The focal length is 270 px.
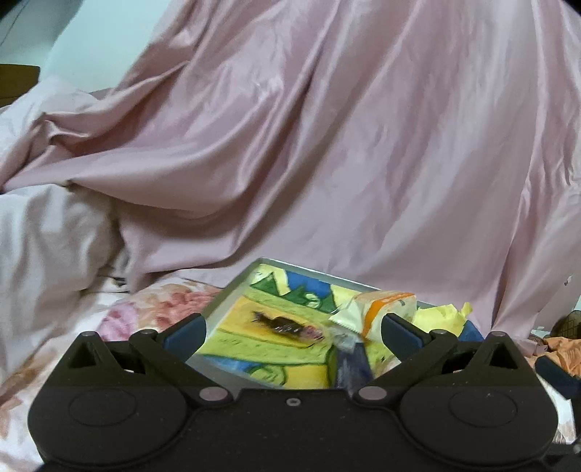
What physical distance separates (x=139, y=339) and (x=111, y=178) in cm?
25.6

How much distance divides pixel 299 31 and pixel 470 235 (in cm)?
50.3

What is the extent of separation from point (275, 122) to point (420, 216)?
294 mm

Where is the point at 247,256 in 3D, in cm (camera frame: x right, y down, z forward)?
(-8.2, 1.2, 47.5)

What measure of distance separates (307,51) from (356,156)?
0.710 ft

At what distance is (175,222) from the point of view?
1.237 feet

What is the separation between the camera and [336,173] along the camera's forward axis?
491 mm

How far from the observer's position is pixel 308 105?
358 millimetres

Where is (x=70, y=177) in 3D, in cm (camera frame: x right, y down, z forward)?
(-24.9, -8.1, 21.8)

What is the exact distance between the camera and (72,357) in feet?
0.204

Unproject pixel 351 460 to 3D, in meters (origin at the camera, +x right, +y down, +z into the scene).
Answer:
(0.011, 0.040, 0.039)

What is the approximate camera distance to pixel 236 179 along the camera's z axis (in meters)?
0.373

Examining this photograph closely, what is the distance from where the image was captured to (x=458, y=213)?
0.434m

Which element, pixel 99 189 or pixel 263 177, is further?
pixel 263 177

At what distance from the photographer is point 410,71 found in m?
0.414

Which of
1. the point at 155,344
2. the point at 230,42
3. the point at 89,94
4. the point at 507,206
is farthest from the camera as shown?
the point at 89,94

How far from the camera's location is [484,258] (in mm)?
481

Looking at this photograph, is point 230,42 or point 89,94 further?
point 89,94

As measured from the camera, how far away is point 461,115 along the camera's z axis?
0.368 meters

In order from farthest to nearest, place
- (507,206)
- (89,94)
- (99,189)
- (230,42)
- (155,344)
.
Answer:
(89,94) → (507,206) → (230,42) → (99,189) → (155,344)

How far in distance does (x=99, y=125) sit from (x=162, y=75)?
129mm

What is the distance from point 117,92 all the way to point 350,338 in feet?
1.608

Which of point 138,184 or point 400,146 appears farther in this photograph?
point 400,146
